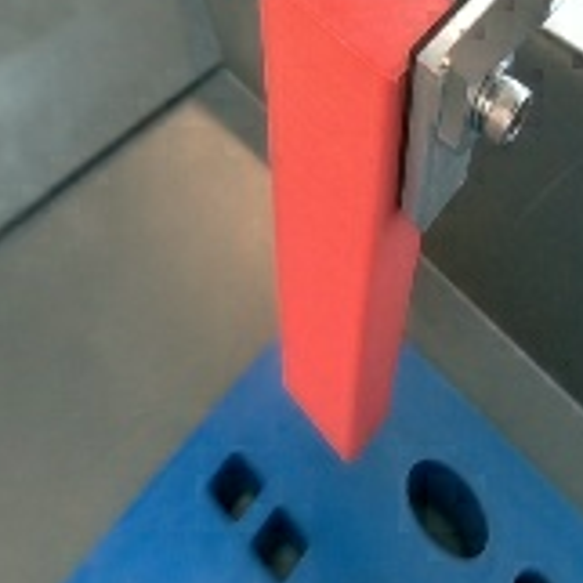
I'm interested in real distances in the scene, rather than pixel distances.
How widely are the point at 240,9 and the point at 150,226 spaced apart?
158 millimetres

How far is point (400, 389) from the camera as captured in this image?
31.8 cm

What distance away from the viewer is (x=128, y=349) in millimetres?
393

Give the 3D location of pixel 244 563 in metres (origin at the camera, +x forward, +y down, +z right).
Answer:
(0.282, 0.098, -0.022)

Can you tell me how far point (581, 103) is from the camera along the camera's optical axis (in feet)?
0.997

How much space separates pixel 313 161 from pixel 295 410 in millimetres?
185

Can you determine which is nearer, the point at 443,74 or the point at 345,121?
the point at 443,74

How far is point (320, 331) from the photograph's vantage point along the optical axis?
0.192 m

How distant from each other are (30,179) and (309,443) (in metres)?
0.287

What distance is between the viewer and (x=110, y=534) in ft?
0.957

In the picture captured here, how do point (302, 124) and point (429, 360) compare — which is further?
point (429, 360)

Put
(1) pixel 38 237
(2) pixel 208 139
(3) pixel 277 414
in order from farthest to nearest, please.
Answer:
(2) pixel 208 139 → (1) pixel 38 237 → (3) pixel 277 414

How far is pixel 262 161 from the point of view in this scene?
0.465 m

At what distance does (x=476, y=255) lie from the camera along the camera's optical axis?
38.6 cm

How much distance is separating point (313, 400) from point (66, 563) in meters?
0.192

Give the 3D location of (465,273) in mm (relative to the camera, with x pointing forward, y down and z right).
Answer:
(396, -10, 124)

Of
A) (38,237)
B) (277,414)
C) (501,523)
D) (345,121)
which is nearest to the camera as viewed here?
(345,121)

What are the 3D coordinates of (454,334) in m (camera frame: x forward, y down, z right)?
(0.389, 0.023, 0.114)

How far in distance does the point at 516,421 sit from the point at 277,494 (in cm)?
16.5

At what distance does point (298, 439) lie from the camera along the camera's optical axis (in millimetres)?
308

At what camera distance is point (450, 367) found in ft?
1.238

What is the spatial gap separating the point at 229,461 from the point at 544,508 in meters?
0.165

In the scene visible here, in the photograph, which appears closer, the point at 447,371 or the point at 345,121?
the point at 345,121
